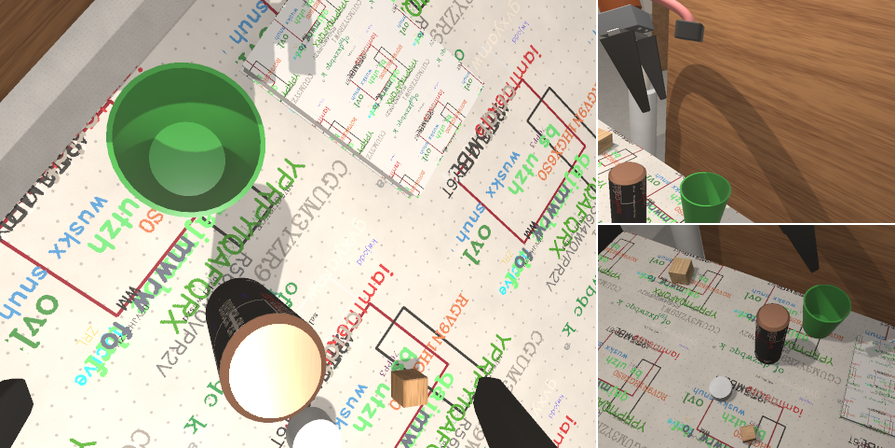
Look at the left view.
A string stretched from the spot at [401, 107] to the cup near [186, 139] would measure 17.6 cm.
Between the book near [367, 83] and the block near [409, 387], the distance is 25.1 cm.
The spot at [245, 279] is at a depth of 31.4 cm.
From the lens, the cup near [186, 139] is about 31.1 cm away.
